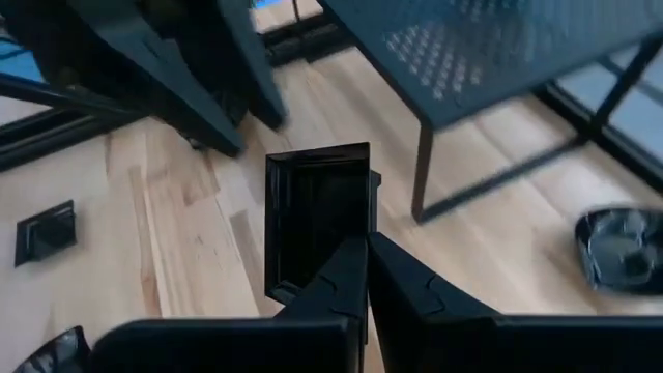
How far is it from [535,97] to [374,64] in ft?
0.901

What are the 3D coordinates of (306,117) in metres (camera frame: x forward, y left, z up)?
(0.450, 0.042, 0.093)

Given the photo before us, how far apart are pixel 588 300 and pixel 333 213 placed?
0.946ft

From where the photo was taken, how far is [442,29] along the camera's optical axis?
0.275 meters

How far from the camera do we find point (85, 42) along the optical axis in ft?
0.376

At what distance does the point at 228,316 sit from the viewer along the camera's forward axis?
31.6 cm

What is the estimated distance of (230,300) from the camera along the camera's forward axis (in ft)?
1.063

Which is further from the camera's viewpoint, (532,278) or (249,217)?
(249,217)

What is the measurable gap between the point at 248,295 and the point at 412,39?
0.274 metres

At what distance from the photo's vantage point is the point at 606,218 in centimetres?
29.7

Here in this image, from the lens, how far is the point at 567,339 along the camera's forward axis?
0.116ft

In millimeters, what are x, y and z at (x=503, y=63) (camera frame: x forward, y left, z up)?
(245, -122, 90)

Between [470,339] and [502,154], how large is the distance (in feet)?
1.276

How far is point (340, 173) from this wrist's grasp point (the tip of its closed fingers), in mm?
30

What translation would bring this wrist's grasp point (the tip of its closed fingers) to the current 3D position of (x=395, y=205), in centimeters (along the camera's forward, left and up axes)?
(25.4, -5.1, -0.1)

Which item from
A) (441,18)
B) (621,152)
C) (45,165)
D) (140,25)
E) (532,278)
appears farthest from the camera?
(45,165)

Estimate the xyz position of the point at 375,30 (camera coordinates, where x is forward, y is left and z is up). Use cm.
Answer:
(28.3, -3.2, 13.2)

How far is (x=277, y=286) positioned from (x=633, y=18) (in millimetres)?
327

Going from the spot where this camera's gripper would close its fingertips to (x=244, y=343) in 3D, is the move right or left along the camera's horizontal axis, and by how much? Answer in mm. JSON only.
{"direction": "left", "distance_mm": 20}

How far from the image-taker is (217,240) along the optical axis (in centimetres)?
36.2

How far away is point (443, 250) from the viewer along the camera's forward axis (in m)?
0.331

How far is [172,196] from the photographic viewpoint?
1.315ft

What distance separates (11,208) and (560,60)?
60.3cm

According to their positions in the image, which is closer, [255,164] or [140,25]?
[140,25]

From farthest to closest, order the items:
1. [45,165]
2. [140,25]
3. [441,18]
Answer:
[45,165]
[441,18]
[140,25]

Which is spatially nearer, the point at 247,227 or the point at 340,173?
the point at 340,173

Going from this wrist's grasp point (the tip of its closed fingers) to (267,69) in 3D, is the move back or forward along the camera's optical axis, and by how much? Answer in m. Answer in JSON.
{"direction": "forward", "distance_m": 0.032}
